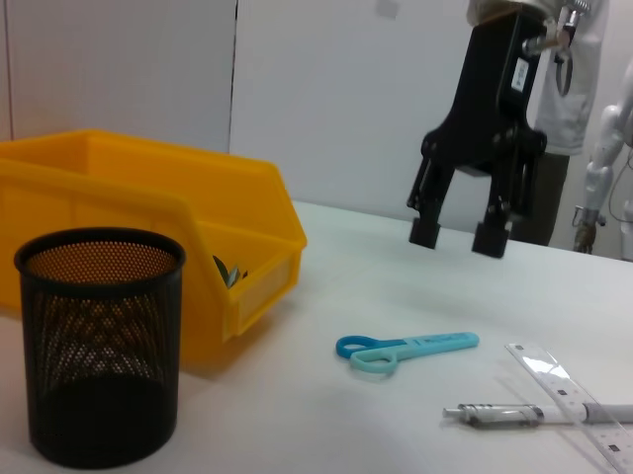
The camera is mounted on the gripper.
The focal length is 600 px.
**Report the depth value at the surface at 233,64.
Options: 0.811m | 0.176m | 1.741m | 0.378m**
0.811m

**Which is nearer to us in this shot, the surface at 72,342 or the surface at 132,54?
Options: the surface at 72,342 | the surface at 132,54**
the surface at 72,342

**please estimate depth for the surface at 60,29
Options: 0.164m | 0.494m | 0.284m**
0.494m

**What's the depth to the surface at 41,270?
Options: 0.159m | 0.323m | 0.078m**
0.323m

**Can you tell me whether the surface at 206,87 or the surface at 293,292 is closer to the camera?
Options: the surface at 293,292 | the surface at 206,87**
the surface at 293,292

